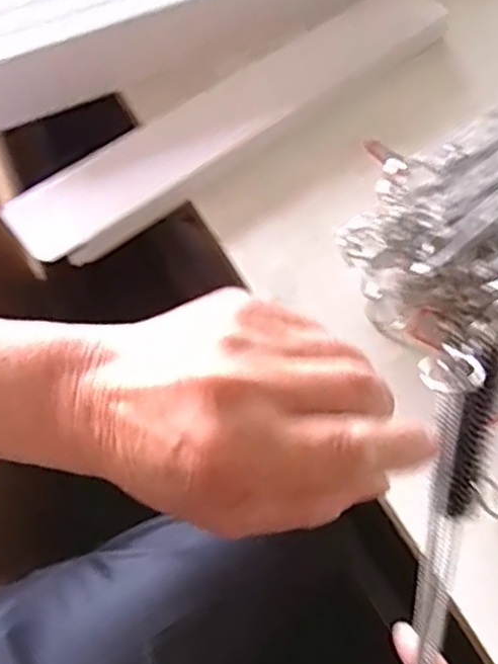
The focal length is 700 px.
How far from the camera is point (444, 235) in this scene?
39.8cm

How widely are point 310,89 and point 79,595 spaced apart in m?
0.382

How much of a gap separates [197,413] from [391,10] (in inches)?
15.35

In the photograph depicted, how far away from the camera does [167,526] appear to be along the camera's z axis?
53.6 centimetres

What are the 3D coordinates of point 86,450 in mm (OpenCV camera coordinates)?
(-63, 48, 277)

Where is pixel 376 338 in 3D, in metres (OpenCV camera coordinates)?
(0.078, 0.005, 0.423)

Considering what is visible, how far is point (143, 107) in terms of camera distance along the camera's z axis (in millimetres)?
521

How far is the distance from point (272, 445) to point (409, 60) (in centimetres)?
38.3

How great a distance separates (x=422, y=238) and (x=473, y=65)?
0.173 metres

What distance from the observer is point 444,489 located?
0.961 ft

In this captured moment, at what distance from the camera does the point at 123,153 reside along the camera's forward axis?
1.540 feet

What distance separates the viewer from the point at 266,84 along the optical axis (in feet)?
1.603

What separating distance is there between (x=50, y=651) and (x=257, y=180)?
334 millimetres

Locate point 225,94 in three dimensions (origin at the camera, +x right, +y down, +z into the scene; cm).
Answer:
(-1.4, -15.5, 48.7)

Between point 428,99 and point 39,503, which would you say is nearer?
point 428,99

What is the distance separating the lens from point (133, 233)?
1.500 feet

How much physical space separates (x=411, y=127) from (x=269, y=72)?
0.336ft

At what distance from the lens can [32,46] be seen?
46.7cm

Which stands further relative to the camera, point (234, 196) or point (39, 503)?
point (39, 503)

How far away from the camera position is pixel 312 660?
1.949 ft
